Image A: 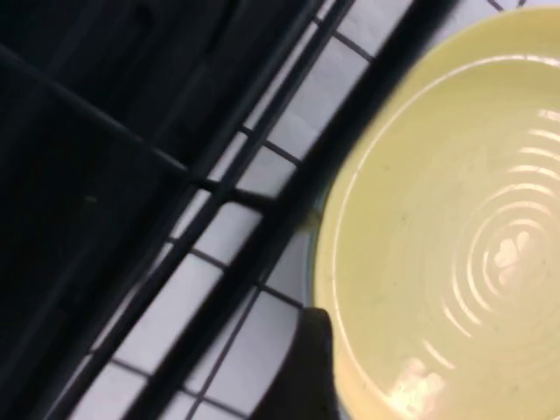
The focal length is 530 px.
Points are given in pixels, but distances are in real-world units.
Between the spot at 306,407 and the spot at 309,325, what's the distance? 2.7 cm.
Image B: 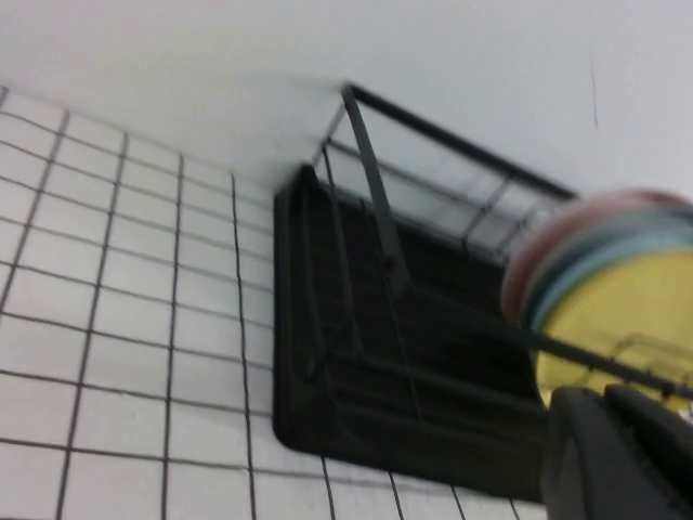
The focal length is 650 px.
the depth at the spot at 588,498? 8.0 cm.
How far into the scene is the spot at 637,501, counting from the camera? 7.8 cm.
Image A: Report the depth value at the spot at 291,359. 9.1 cm.
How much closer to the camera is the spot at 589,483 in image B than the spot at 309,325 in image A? 2.0 cm.
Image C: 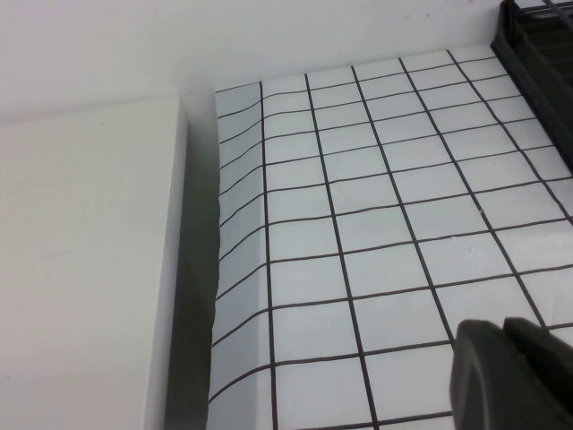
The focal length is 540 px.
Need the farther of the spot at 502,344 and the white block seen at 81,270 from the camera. The white block seen at 81,270.
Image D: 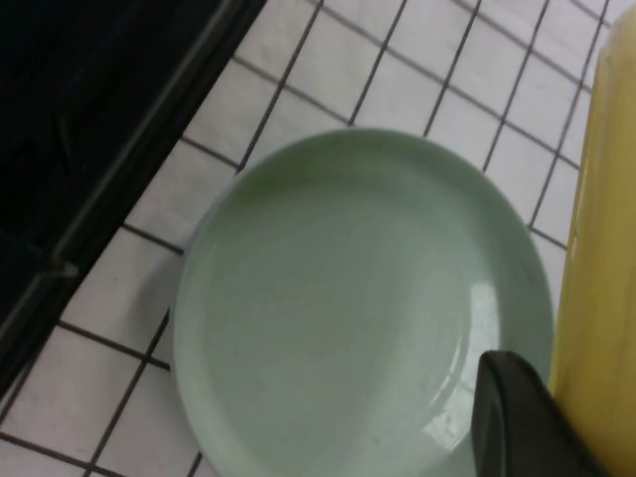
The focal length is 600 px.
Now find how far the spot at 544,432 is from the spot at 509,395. 1.1 cm.
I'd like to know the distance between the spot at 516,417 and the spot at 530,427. 0.3 cm.
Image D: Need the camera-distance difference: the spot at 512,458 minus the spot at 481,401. -3.2 cm.
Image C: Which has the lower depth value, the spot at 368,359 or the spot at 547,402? The spot at 547,402.
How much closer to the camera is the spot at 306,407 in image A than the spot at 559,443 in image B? 3.0 cm.
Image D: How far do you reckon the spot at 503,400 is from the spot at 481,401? 1.8 cm.
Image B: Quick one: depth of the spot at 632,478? 8.3 cm.
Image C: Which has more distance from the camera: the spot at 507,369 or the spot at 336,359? The spot at 336,359.
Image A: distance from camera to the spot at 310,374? 8.6 cm.
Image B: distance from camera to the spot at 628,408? 10.2 cm.
